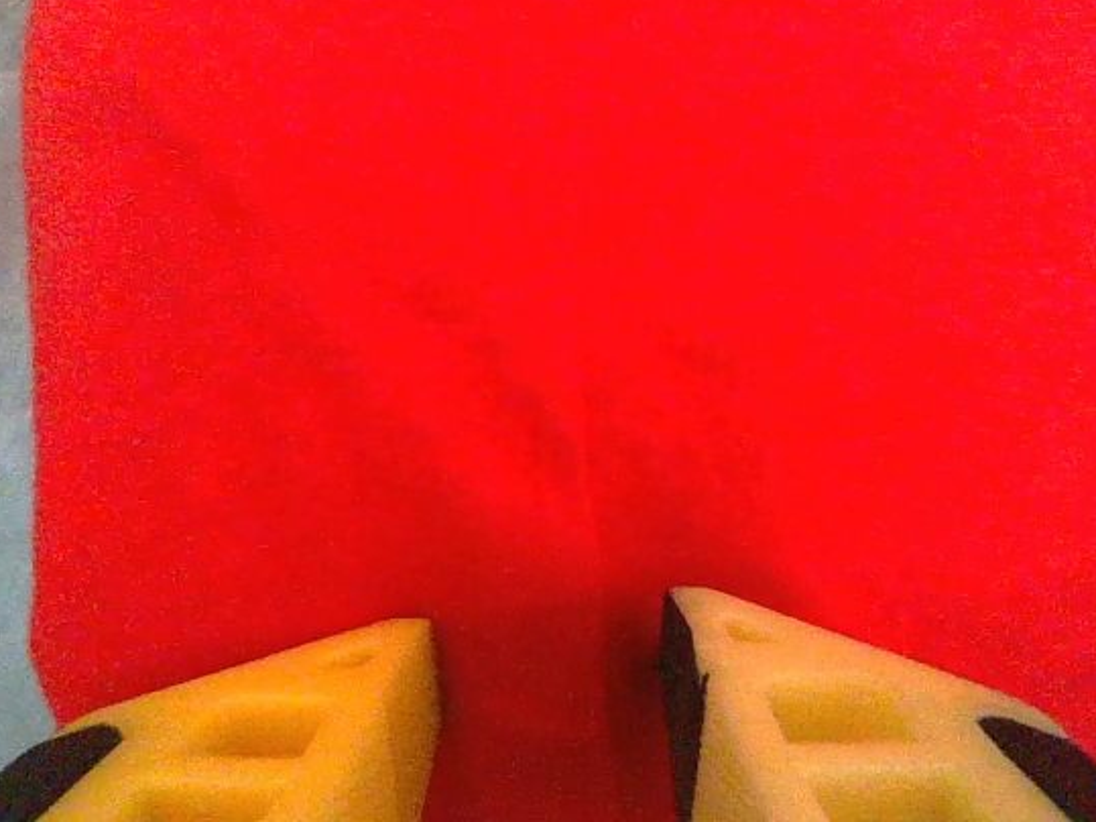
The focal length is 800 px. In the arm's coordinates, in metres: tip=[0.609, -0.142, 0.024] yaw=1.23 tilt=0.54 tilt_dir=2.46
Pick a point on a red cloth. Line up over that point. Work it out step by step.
Red cloth: at (552, 232)
Where the gripper would land: (545, 631)
Offset right in the picture ≈ 0.001 m
Offset up in the picture ≈ 0.047 m
Picture right, in the arm's axes = (cos(yaw), sin(yaw)) = (cos(1.23), sin(1.23)) = (0.334, 0.942)
Picture up, in the arm's axes = (-sin(yaw), cos(yaw)) = (-0.942, 0.334)
Move = offset right × picture right + offset up × picture up = 0.001 × (0.334, 0.942) + 0.047 × (-0.942, 0.334) = (-0.044, 0.017) m
Target = tip + move = (0.609, -0.142) + (-0.044, 0.017) = (0.565, -0.125) m
Distance to move = √((-0.044)² + 0.017²) = 0.047 m
Already lined up (within 0.02 m)? 0.047 ≥ 0.02, so no
